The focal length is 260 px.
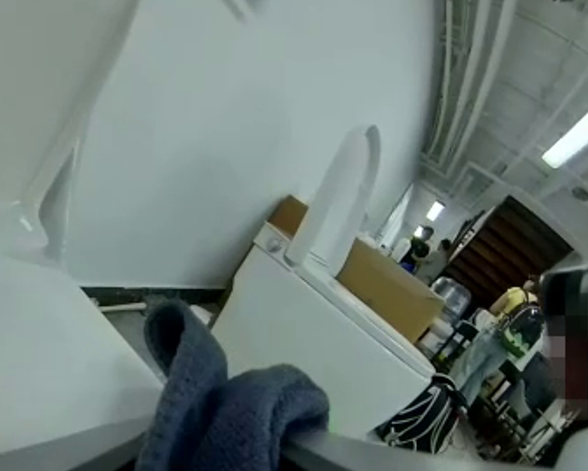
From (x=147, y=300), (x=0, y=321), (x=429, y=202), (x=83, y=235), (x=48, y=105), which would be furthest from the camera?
(x=429, y=202)

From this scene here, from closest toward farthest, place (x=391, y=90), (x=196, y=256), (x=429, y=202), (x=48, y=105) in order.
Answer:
1. (x=48, y=105)
2. (x=196, y=256)
3. (x=391, y=90)
4. (x=429, y=202)

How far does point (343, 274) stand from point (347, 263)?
0.04 m

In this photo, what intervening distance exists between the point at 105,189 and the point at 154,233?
227mm

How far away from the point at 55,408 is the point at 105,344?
4.5 cm

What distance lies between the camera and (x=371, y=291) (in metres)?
1.05

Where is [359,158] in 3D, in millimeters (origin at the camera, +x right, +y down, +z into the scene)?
(235, -272, 974)

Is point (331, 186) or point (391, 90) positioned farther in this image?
point (391, 90)

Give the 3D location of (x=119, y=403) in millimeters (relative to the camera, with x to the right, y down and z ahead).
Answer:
(-79, 80, 90)

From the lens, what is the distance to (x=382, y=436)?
3.533ft

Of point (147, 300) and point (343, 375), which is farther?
point (147, 300)

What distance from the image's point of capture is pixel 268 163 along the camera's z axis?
3.394 ft

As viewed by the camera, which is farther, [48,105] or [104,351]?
[48,105]

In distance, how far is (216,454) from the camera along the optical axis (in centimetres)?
5.8

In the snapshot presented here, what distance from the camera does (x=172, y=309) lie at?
9.3cm

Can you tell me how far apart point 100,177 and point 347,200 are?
0.82 metres

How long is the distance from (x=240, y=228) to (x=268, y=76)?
1.917ft

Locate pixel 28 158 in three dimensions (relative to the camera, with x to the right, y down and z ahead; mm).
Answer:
(-189, -70, 134)

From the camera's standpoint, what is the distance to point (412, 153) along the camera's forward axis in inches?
133.74

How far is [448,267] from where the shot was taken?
458.0 centimetres

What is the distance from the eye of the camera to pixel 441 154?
3813 millimetres

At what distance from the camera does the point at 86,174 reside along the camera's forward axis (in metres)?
0.46

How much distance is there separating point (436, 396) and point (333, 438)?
1.32m
